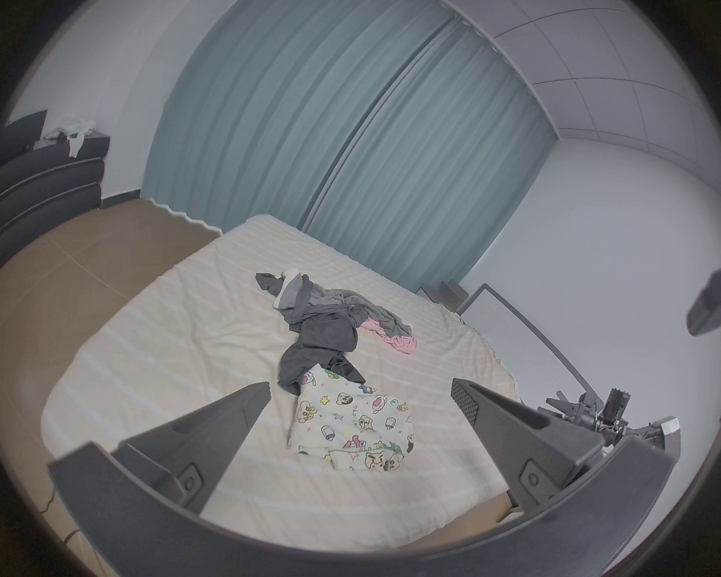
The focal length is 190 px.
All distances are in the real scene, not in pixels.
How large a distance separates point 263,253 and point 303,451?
757 millimetres

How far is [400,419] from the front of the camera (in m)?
0.421

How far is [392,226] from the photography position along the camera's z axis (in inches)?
64.12

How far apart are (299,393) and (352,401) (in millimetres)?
123

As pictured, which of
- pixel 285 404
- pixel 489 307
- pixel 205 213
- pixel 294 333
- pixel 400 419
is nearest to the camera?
pixel 285 404

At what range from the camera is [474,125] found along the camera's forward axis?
3.985 feet

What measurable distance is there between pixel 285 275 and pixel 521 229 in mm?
2169

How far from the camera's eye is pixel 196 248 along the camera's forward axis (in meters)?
1.119

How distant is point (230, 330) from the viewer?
1.398ft

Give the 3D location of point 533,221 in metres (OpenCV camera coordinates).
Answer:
(1.716, -0.657, 1.465)

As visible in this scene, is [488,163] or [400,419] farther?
[488,163]

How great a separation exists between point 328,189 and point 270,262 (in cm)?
90.2

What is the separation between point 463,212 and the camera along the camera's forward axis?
5.390ft

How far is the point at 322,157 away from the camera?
1.259 m

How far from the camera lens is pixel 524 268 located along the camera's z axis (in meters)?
1.431

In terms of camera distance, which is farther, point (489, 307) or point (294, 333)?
point (489, 307)

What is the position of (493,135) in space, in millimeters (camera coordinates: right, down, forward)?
(1224, -1399, 1258)

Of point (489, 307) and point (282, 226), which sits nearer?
point (282, 226)

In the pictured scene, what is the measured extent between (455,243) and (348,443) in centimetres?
193.1

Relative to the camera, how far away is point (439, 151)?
1334 mm

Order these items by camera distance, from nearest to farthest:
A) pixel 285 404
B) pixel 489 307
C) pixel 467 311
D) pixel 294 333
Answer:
pixel 285 404 → pixel 294 333 → pixel 489 307 → pixel 467 311

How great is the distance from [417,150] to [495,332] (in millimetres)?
1656

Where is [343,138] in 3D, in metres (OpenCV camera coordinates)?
(-0.121, -1.097, 1.207)
